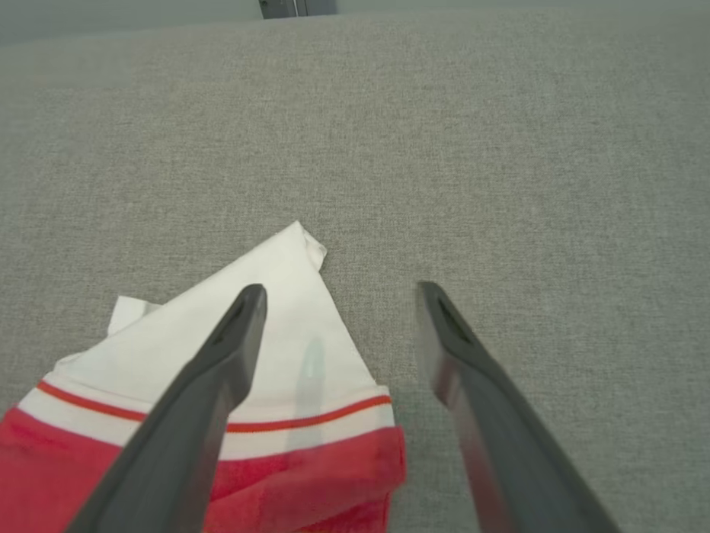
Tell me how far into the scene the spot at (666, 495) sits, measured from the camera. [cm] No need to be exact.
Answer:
16
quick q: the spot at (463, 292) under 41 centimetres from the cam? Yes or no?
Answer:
yes
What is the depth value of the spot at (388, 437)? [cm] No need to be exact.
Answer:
14
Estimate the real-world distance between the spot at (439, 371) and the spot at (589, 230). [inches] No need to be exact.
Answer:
6
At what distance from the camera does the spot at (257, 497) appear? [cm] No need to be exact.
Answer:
13
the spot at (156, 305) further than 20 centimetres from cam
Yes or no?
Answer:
no
